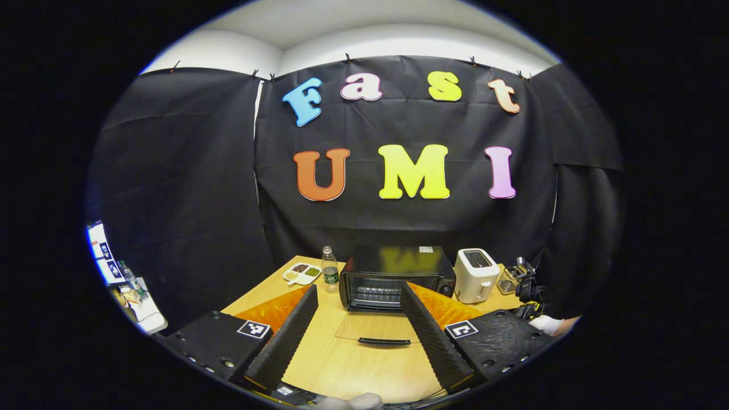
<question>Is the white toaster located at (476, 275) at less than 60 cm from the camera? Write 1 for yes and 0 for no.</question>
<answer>1</answer>
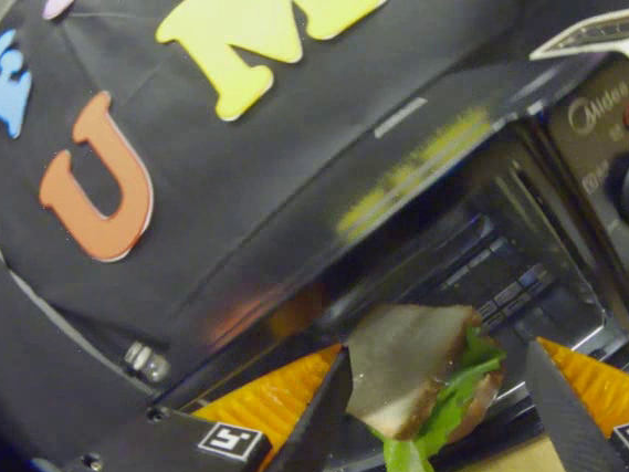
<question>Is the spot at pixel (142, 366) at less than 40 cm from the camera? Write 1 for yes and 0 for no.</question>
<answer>1</answer>
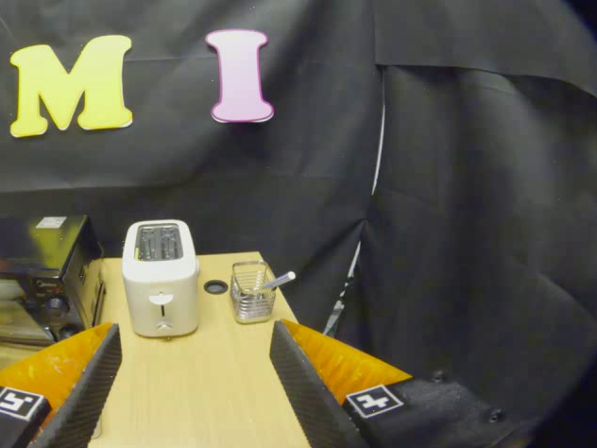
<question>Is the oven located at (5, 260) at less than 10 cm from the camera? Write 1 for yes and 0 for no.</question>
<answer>0</answer>
